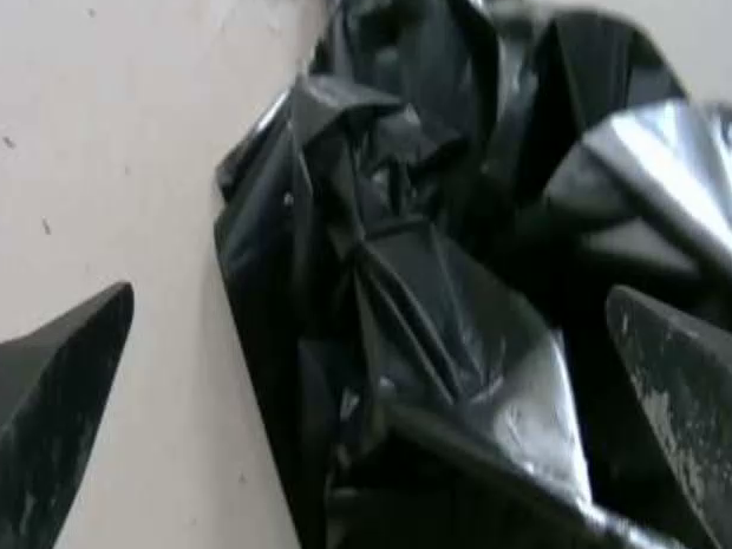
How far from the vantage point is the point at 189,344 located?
0.408 m

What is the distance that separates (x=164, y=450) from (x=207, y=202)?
0.457 feet

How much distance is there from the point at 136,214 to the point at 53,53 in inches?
3.53

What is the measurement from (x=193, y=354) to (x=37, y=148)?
0.478ft

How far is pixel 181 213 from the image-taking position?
0.397 metres

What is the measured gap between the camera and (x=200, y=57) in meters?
0.393

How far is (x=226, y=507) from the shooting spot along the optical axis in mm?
435

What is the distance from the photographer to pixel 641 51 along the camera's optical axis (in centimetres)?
38.9

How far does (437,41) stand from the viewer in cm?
40.0

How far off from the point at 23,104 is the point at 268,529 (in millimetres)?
292

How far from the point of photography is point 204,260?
0.408 m

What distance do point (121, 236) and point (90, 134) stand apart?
5.4 centimetres

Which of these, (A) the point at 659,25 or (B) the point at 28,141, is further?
(A) the point at 659,25

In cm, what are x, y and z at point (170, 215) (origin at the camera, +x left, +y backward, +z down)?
(13.7, -39.3, -3.1)

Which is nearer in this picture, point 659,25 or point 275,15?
point 275,15

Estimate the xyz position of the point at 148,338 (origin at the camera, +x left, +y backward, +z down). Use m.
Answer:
(0.154, -0.393, 0.034)

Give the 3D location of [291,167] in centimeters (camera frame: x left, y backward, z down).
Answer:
(4.9, -37.0, -5.2)

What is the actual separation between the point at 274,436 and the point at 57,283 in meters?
0.165

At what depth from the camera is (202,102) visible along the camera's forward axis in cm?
39.7

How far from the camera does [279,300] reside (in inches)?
15.13
